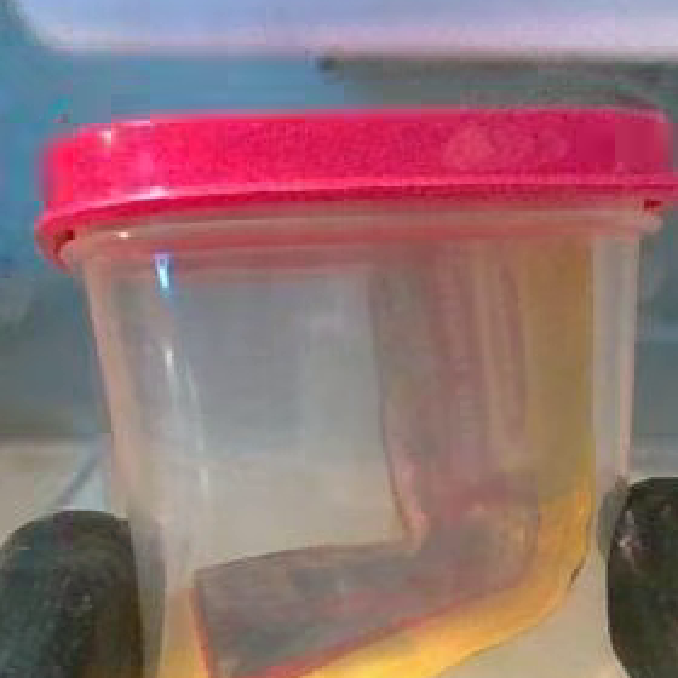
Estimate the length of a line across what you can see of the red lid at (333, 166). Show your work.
Actual size ≈ 5.8 cm
Edge pixels: (43, 191), (671, 138)
Size in the image = sqrt((671 - 43)^2 + (191 - 138)^2) = 630 px
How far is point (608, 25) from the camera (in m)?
0.106
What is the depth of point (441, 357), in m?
0.092
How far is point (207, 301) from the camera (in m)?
0.088
